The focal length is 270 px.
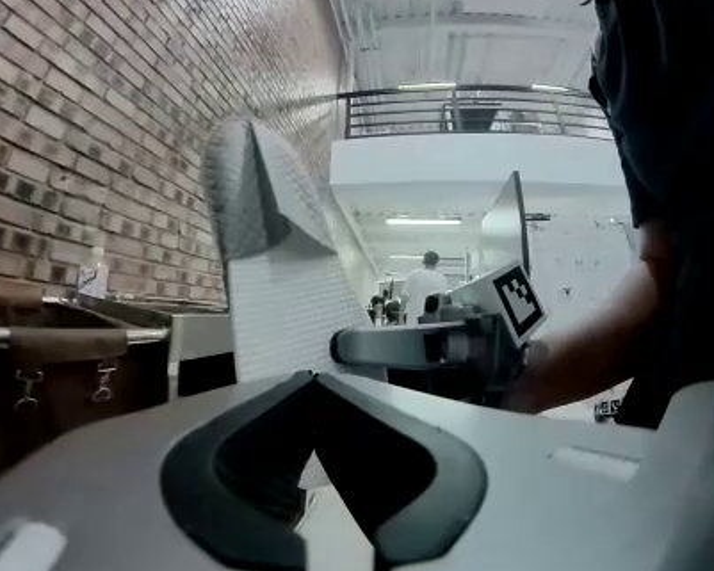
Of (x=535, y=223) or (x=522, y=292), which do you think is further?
(x=535, y=223)

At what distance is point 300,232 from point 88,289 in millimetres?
665

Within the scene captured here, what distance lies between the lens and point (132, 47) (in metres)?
0.47

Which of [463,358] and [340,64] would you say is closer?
[463,358]

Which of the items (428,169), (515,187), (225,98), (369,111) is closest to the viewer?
(225,98)

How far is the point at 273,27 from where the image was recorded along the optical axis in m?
1.30

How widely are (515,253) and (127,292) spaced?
1.70 metres

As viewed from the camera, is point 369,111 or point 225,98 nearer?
point 225,98

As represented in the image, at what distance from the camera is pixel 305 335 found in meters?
0.19

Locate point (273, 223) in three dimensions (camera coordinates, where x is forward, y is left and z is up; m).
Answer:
(0.193, 0.063, 0.047)

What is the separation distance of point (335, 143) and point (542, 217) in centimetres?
233.0

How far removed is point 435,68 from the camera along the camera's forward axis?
3.94 meters

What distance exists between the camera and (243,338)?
157mm

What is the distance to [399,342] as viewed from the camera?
20.5 centimetres

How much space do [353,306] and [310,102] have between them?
8.592ft

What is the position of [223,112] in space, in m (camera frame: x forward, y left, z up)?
(1.006, 0.616, 0.816)

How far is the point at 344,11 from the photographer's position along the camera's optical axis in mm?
2824

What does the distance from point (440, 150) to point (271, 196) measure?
3.14 meters

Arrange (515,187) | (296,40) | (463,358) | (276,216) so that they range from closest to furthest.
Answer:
(276,216) → (463,358) → (515,187) → (296,40)

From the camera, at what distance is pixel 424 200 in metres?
3.44

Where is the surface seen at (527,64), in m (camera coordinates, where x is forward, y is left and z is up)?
(3.686, -3.375, 3.888)

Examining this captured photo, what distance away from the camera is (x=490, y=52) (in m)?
3.61

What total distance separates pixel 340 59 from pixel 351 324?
4.59 m
